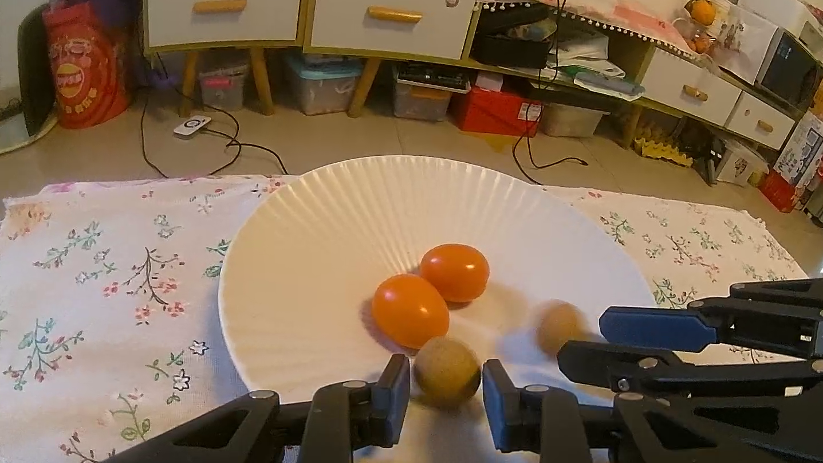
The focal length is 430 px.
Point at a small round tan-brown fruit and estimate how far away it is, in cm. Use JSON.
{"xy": [447, 370], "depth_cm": 15.0}
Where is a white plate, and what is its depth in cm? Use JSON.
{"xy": [303, 269], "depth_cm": 19.3}
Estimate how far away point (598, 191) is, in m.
0.365
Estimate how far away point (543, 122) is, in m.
1.170
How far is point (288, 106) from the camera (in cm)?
98.8
